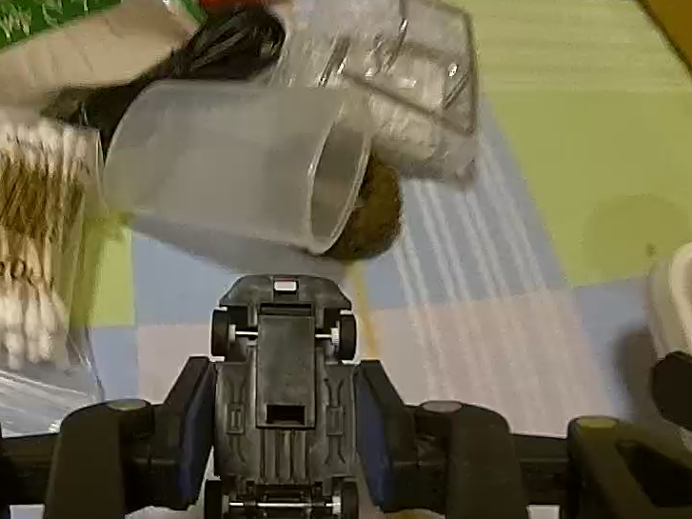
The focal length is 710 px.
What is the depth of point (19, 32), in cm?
23.4
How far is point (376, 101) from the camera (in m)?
0.24
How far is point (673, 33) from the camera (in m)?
0.33
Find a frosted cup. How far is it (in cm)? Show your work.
Location: (214, 155)
Opposite edges: (118, 126), (362, 177)
Size in pixels = √((362 − 118)² + (177 − 126)²) = 249 px
Actual size ≈ 7.9 cm
Distance = focal length × actual size ÷ size in pixels = 710 × 7.9 ÷ 249 = 22.5 cm
